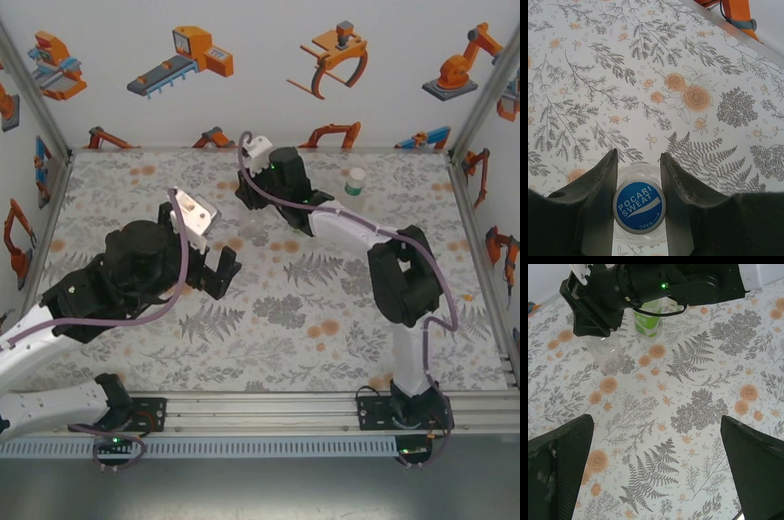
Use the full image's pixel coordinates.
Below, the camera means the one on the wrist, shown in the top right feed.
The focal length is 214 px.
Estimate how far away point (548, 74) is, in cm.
34.2
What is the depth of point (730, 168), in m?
0.283
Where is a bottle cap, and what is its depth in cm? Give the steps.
Pixel: (639, 207)
Edges: (639, 179), (639, 233)
Apparent size = 233 - 179 = 54 px
Actual size: about 2.6 cm
Distance from the camera = focal length * actual size / apparent size = 214 * 2.6 / 54 = 10.3 cm
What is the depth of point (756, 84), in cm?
31.9
